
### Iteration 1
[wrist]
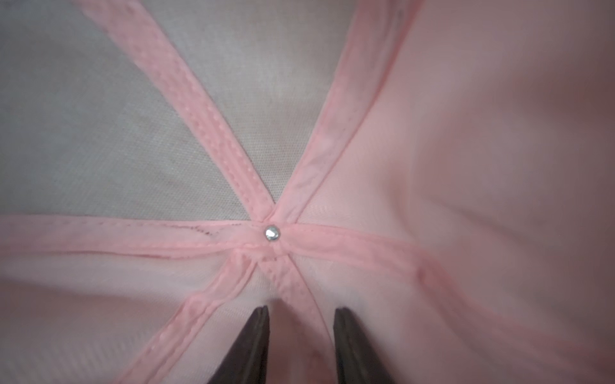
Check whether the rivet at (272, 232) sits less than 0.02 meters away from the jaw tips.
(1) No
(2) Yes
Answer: 1

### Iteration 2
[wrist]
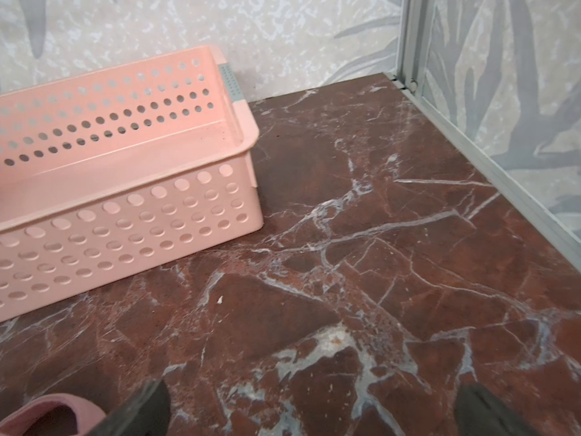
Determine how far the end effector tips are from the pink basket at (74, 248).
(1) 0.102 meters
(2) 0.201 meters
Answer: 2
